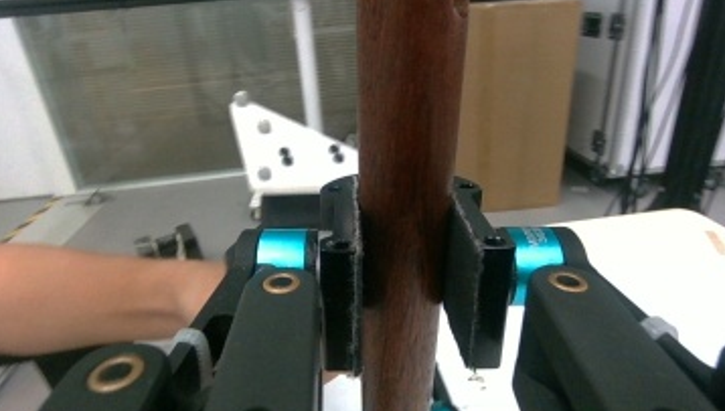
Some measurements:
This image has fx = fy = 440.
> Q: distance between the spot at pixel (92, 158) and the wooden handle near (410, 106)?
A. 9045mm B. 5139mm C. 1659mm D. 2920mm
D. 2920mm
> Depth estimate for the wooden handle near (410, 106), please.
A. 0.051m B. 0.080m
B. 0.080m
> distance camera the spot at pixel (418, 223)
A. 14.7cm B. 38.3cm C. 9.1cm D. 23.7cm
C. 9.1cm
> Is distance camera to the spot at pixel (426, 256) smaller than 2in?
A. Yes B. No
B. No
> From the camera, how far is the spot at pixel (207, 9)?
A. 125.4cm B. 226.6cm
B. 226.6cm
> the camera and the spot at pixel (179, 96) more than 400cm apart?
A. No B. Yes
A. No
